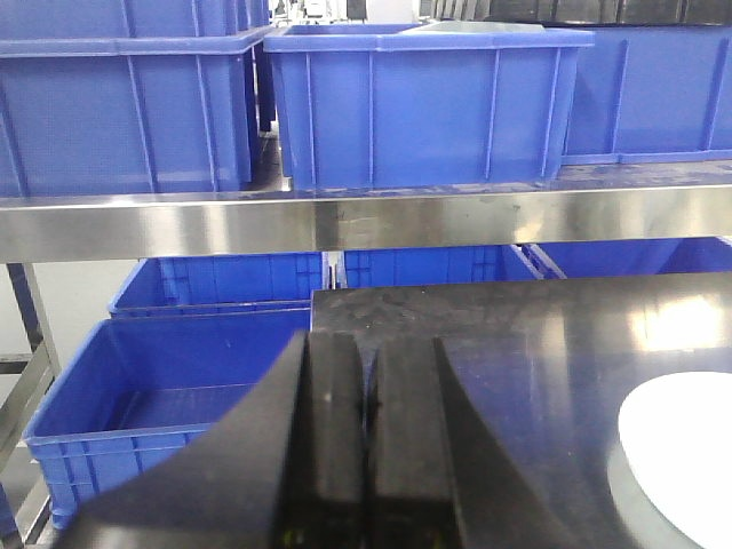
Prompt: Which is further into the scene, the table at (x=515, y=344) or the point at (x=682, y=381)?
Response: The table at (x=515, y=344)

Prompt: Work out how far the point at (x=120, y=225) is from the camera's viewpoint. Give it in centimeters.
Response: 59.6 centimeters

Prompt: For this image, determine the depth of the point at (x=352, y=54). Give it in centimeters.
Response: 58.8 centimeters

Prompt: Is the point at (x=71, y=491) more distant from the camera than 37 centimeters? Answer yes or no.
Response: Yes

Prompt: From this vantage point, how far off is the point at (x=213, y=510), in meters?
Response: 0.060 meters

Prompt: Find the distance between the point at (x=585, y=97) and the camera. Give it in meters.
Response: 0.699 meters

